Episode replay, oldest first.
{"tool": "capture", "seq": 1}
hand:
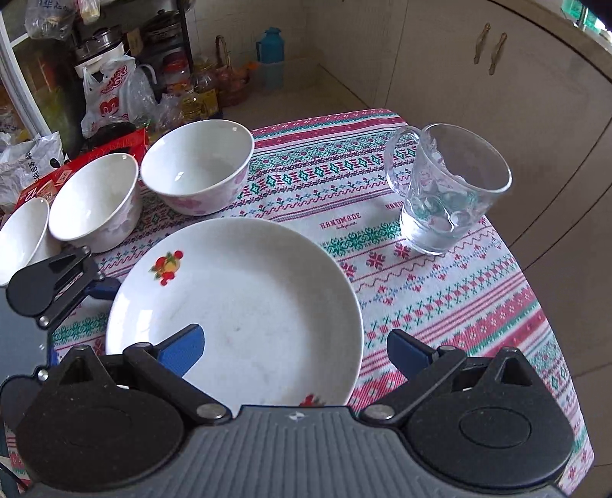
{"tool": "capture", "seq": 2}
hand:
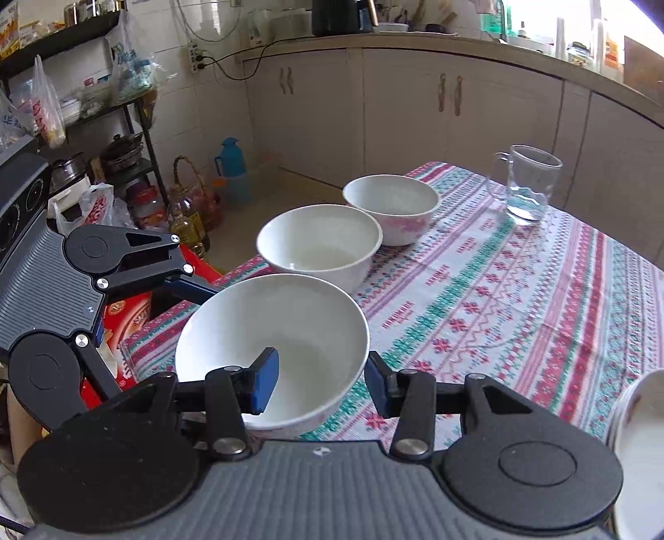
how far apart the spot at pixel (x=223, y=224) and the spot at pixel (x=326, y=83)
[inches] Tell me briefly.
I get 33.3 inches.
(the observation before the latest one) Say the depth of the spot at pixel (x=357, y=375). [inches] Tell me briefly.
Around 6.4 inches.
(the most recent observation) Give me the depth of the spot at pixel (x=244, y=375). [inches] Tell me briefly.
Somewhere near 4.1 inches.
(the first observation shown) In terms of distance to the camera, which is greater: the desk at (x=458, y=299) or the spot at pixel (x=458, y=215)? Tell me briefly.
I'd go with the desk at (x=458, y=299).
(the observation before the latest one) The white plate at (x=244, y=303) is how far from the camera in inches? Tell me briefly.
About 8.7 inches.
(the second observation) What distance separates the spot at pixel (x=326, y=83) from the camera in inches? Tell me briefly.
Roughly 44.8 inches.
